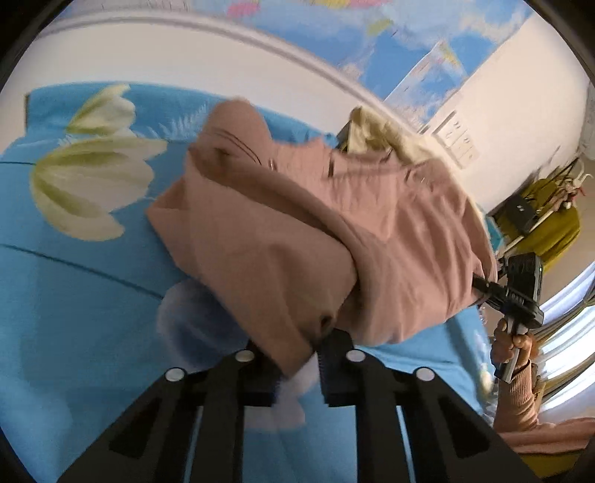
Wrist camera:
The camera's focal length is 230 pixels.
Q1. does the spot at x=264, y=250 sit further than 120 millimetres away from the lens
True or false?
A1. False

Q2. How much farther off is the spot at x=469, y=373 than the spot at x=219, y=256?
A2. 178 millimetres behind.

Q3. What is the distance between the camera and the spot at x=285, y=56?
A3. Somewhere near 216 millimetres.

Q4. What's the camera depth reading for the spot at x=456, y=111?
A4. Looks like 338 millimetres.

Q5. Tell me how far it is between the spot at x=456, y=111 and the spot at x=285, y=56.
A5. The distance is about 384 millimetres.

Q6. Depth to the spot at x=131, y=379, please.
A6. I'd estimate 90 millimetres.

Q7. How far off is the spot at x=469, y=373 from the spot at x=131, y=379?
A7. It comes to 455 millimetres.

